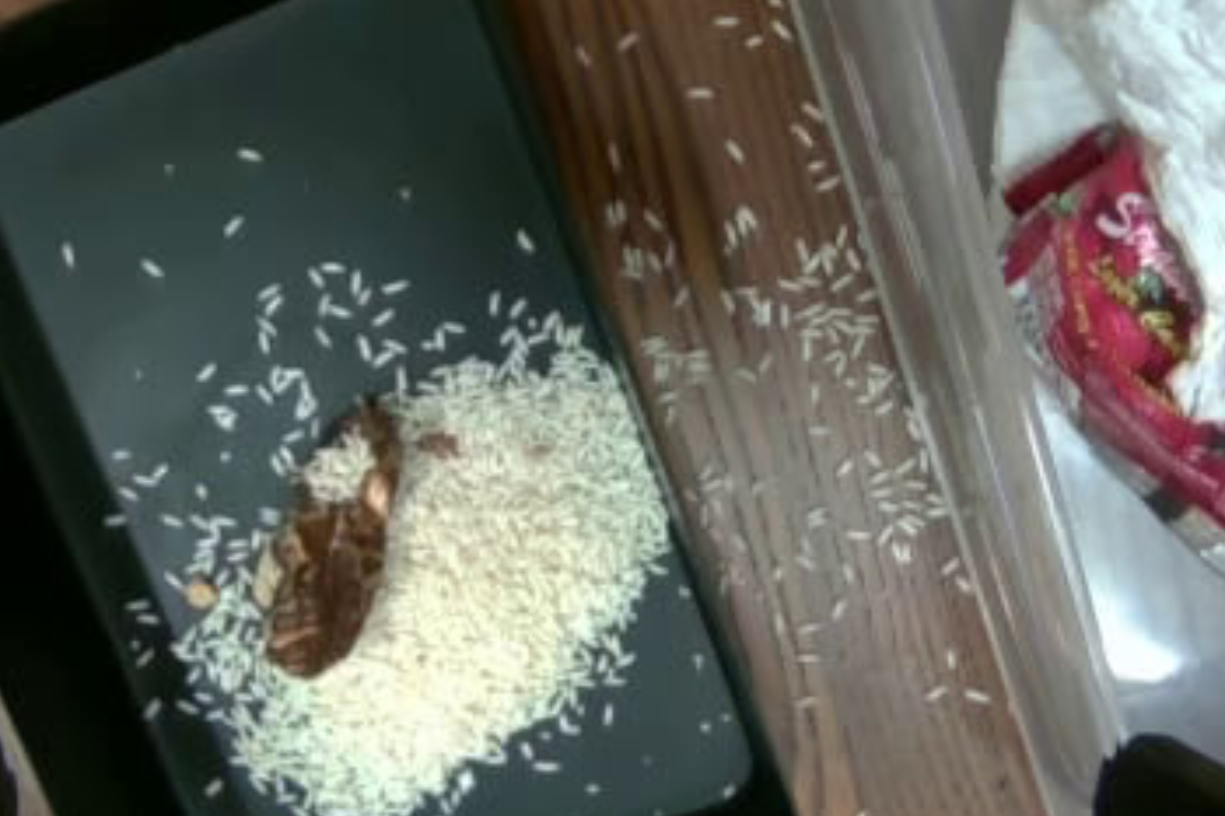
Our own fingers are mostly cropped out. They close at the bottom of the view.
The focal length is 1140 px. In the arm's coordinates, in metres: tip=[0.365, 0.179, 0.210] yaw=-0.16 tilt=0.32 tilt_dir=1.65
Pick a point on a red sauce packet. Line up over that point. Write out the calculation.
Red sauce packet: pixel (1097, 274)
Where the gripper would land: (620, 395)
Gap right in the picture ≈ 0.111 m
Gap up in the picture ≈ 0.035 m
Picture right, in the arm's axes = (cos(yaw), sin(yaw)) = (cos(-0.16), sin(-0.16)) = (0.987, -0.159)
Picture up, in the arm's axes = (-sin(yaw), cos(yaw)) = (0.159, 0.987)
Move = gap right × picture right + gap up × picture up = 0.111 × (0.987, -0.159) + 0.035 × (0.159, 0.987) = (0.115, 0.017) m
New position = tip + move = (0.365, 0.179) + (0.115, 0.017) = (0.480, 0.196) m
Length of the move = √(0.115² + 0.017²) = 0.116 m
Already lined up (within 0.02 m)? 0.116 ≥ 0.02, so no
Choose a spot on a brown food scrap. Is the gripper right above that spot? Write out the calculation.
Brown food scrap: pixel (334, 530)
Where the gripper would land: (620, 395)
Gap right in the picture ≈ -0.073 m
Gap up in the picture ≈ -0.034 m
Picture right, in the arm's axes = (cos(yaw), sin(yaw)) = (cos(-0.16), sin(-0.16)) = (0.987, -0.159)
Picture up, in the arm's axes = (-sin(yaw), cos(yaw)) = (0.159, 0.987)
Move = gap right × picture right + gap up × picture up = -0.073 × (0.987, -0.159) + (-0.034) × (0.159, 0.987) = (-0.077, -0.022) m
New position = tip + move = (0.365, 0.179) + (-0.077, -0.022) = (0.288, 0.157) m
Length of the move = √((-0.077)² + (-0.022)²) = 0.080 m
Lined up (within 0.02 m)? 0.080 ≥ 0.02, so no
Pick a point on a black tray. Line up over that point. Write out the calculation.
Black tray: pixel (295, 43)
Where the gripper would land: (620, 395)
Gap right in the picture ≈ -0.087 m
Gap up in the picture ≈ 0.090 m
Picture right, in the arm's axes = (cos(yaw), sin(yaw)) = (cos(-0.16), sin(-0.16)) = (0.987, -0.159)
Picture up, in the arm's axes = (-sin(yaw), cos(yaw)) = (0.159, 0.987)
Move = gap right × picture right + gap up × picture up = -0.087 × (0.987, -0.159) + 0.090 × (0.159, 0.987) = (-0.072, 0.103) m
New position = tip + move = (0.365, 0.179) + (-0.072, 0.103) = (0.293, 0.282) m
Length of the move = √((-0.072)² + 0.103²) = 0.126 m
Already lined up (within 0.02 m)? 0.126 ≥ 0.02, so no
